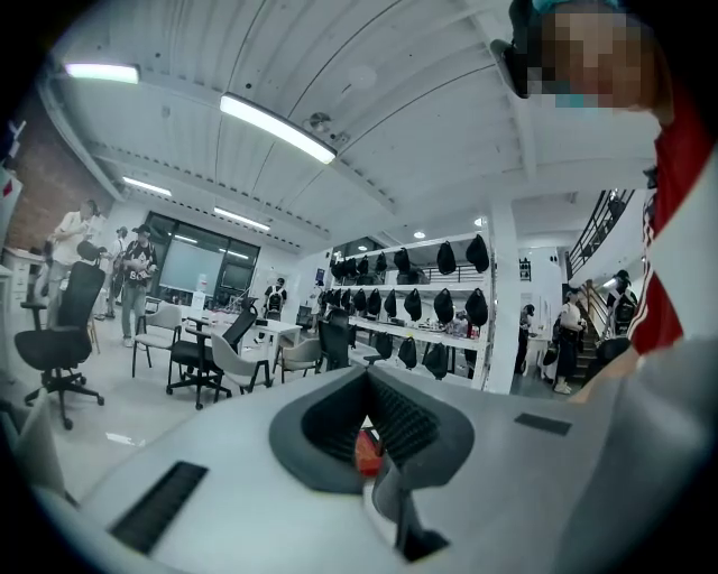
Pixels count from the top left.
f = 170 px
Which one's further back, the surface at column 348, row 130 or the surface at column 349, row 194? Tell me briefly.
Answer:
The surface at column 349, row 194.
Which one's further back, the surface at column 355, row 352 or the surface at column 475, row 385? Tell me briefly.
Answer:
The surface at column 355, row 352.
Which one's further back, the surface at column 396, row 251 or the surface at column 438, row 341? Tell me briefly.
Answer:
The surface at column 396, row 251.
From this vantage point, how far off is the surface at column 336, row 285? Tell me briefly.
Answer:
240 cm from the camera.
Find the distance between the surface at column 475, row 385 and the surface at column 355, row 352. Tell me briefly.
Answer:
Around 116 cm, point to point.
